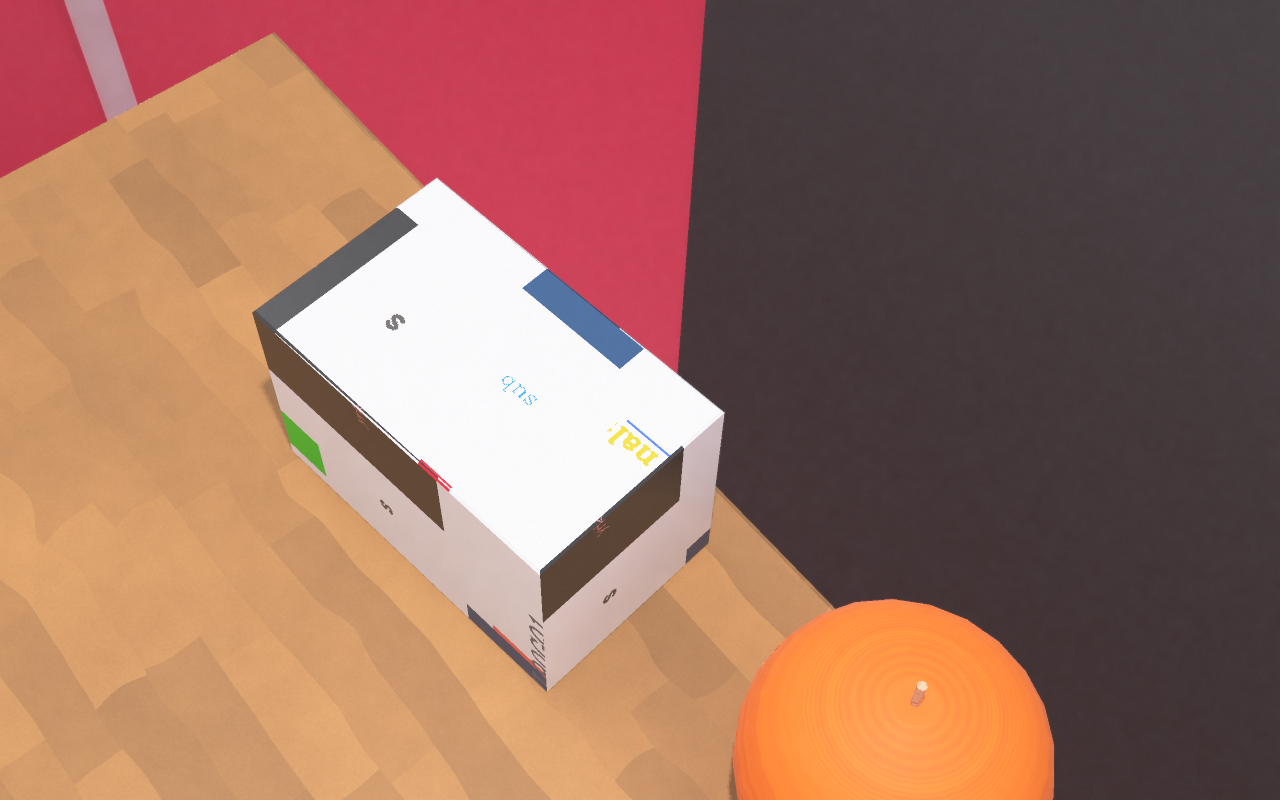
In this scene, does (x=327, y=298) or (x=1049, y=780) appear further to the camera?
(x=327, y=298)

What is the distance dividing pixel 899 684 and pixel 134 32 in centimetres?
141.5

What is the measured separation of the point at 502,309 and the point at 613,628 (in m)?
0.10

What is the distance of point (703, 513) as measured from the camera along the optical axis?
49.6 centimetres

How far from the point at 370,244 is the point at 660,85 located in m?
1.17

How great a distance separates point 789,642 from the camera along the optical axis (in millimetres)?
440

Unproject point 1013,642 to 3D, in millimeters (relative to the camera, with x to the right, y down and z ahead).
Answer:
(210, 136, 947)

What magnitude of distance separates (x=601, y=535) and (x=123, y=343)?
20.2cm

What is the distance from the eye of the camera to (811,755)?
41.1 cm

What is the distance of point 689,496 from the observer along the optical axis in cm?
47.7

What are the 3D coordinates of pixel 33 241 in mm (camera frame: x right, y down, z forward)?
(-208, -54, 576)

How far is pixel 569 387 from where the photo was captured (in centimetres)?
45.7

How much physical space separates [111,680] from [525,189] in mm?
1092

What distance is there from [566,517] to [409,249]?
98 millimetres

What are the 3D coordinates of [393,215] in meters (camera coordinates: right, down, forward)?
(-0.071, -0.053, 0.488)

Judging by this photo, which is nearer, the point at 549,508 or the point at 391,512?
the point at 549,508

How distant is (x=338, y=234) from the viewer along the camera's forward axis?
58.1 centimetres

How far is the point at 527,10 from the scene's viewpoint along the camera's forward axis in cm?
167.0

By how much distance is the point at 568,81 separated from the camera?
162.0 cm

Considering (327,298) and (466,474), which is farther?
(327,298)

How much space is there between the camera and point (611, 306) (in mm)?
1477
